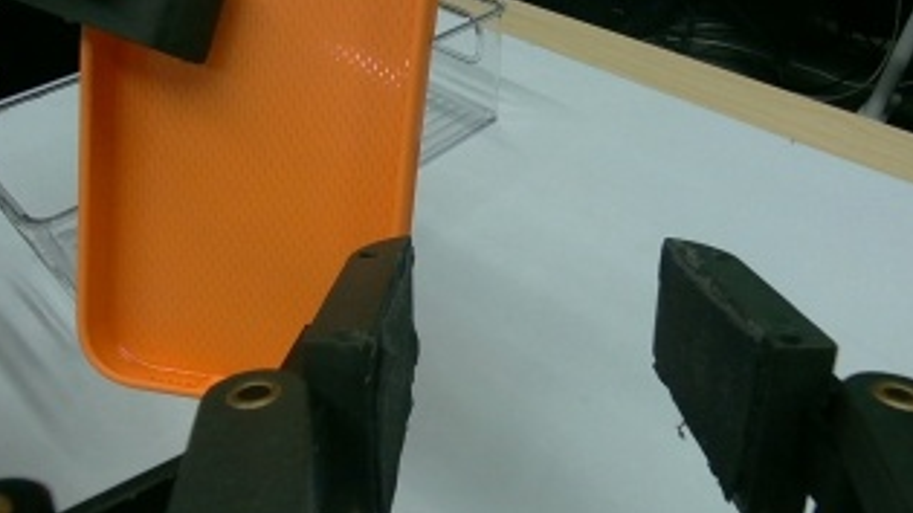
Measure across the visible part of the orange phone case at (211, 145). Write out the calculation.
Real size ~ 7.4 cm
Endpoints: (83, 143), (420, 149)
Apparent size = sqrt((420 - 83)**2 + (149 - 143)**2) = 337 px
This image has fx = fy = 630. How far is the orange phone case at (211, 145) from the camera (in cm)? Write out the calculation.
Depth = focal length * real size / apparent size = 630 * 7.4 / 337 = 13.8 cm
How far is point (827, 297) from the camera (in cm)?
29.1
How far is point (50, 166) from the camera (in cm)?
32.2
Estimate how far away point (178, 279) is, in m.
0.147
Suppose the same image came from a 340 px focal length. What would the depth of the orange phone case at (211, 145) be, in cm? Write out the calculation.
Depth = focal length * real size / apparent size = 340 * 7.4 / 337 = 7.5 cm
